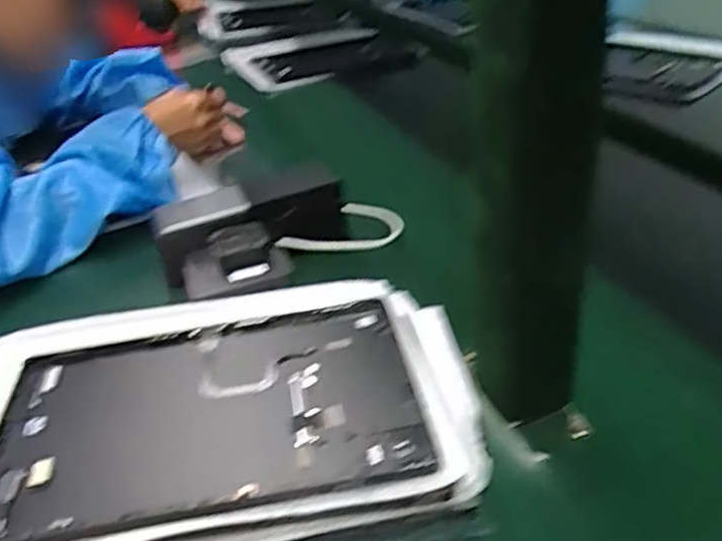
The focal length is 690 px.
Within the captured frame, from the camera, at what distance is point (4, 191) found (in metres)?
0.60

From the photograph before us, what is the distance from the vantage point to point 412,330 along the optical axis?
0.45m

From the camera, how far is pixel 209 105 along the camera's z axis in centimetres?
69.8

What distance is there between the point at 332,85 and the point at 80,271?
601mm

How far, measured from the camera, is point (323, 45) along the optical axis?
1208 millimetres

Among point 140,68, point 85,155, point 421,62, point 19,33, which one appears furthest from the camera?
point 421,62

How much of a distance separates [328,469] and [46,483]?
0.497 ft

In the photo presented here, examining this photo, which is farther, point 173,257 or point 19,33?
point 19,33

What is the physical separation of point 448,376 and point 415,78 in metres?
0.82

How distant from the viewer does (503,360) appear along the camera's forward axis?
0.37 metres

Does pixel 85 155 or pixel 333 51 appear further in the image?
pixel 333 51

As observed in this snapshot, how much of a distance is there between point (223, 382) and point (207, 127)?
365 millimetres

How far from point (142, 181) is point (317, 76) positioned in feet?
1.68

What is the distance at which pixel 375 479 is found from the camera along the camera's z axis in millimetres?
342

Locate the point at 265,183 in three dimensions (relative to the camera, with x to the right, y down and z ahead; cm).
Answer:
(-7.9, -7.2, 56.7)

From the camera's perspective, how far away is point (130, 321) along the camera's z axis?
0.49 meters

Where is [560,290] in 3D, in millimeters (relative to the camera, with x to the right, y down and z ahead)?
(102, 10, 355)

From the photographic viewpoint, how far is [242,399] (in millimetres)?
407

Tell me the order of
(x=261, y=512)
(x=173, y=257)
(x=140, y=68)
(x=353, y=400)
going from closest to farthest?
(x=261, y=512) → (x=353, y=400) → (x=173, y=257) → (x=140, y=68)

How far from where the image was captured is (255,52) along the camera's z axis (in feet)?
3.88

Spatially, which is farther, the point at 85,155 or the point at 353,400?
the point at 85,155

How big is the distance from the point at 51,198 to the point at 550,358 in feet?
1.51

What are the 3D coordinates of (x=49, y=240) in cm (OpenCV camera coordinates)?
(-27.7, -2.6, 60.7)
